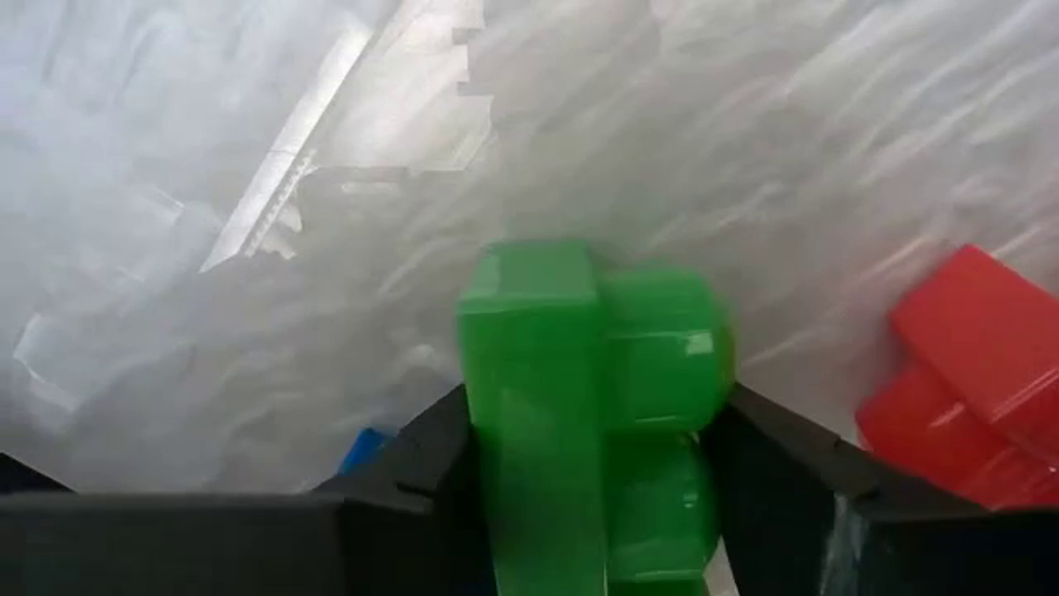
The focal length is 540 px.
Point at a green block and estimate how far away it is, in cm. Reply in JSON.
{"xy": [598, 348], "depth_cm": 7.7}
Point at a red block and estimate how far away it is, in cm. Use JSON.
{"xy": [977, 322], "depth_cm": 9.0}
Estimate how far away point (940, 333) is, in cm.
9.4
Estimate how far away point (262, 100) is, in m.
0.10
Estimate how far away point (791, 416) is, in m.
0.08
